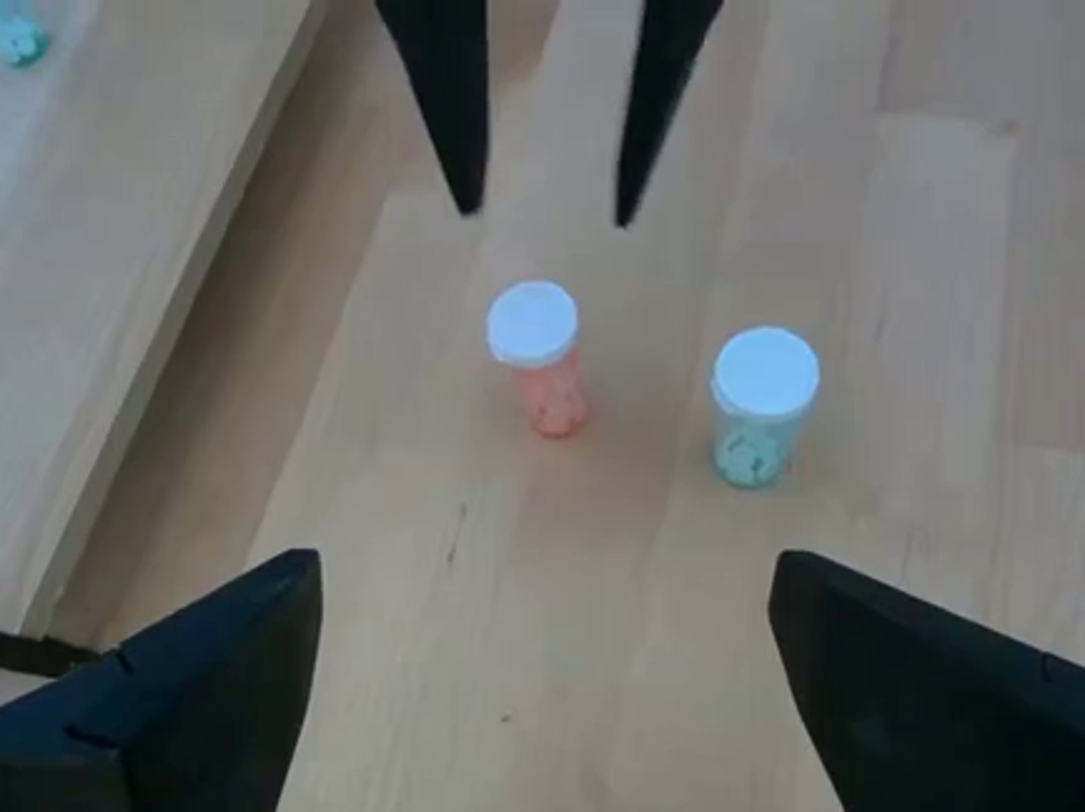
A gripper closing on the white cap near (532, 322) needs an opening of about 26 mm.
